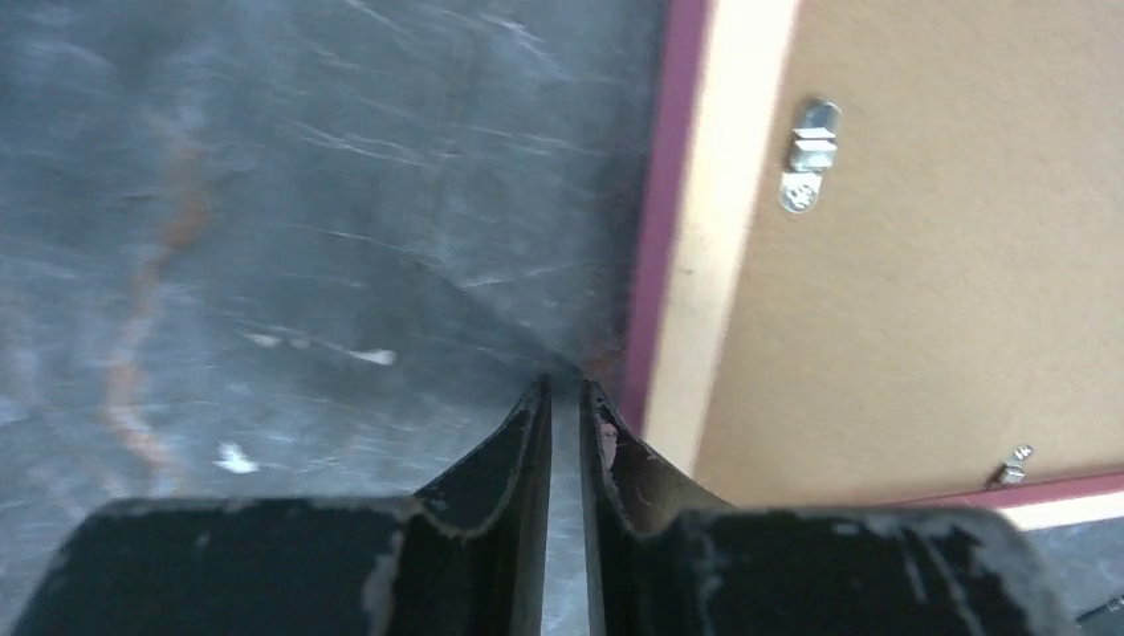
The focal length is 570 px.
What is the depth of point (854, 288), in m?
0.145
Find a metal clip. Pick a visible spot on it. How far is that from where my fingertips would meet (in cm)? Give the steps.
Where the fingertips would meet: at (563, 391), depth ≈ 14.9 cm
Metal clip: at (813, 145), depth ≈ 12.2 cm
Ahead = object depth - fingertip depth = 12.2 - 14.9 = -2.7 cm
Right of the fingertips ≈ 5.4 cm
Down from the fingertips ≈ -5.6 cm
Straight-line distance = sqrt(ahead^2 + right^2 + down^2) = sqrt((-2.7)^2 + 5.4^2 + (-5.6)^2) = 8.2 cm
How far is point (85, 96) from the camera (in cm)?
9.7
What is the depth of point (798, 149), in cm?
12.1
